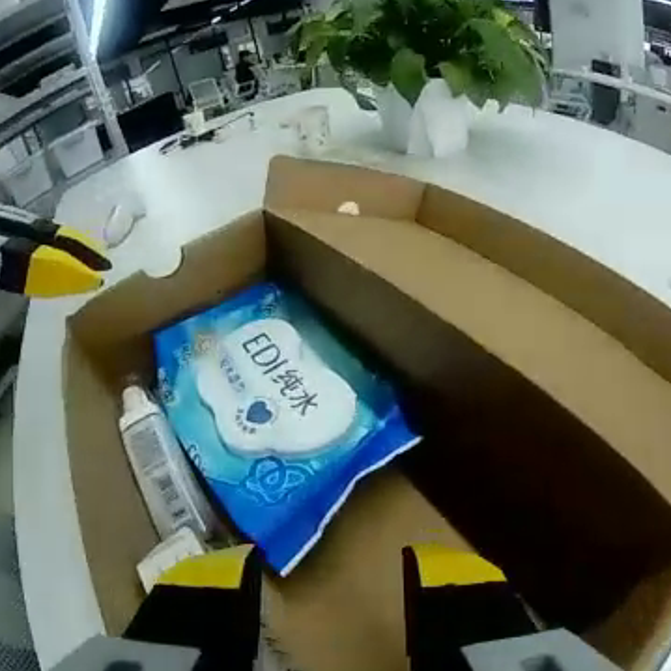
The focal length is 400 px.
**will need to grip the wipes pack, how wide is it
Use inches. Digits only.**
4.2

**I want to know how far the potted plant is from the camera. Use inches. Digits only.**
14.1

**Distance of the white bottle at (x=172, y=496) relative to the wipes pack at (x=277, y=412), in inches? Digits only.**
2.8

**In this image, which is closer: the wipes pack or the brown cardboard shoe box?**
brown cardboard shoe box

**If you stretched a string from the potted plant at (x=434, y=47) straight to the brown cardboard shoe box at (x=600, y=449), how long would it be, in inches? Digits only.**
20.3

